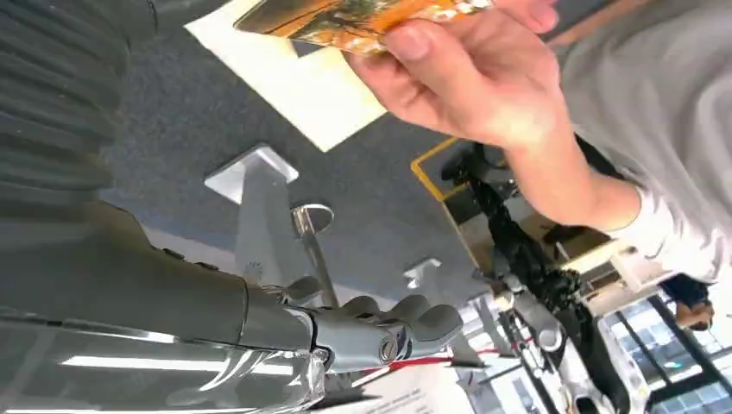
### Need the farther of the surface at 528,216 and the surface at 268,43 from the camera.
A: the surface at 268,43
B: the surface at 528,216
B

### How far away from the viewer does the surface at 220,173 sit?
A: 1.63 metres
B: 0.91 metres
A

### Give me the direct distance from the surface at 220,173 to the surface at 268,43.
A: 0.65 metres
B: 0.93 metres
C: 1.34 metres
C

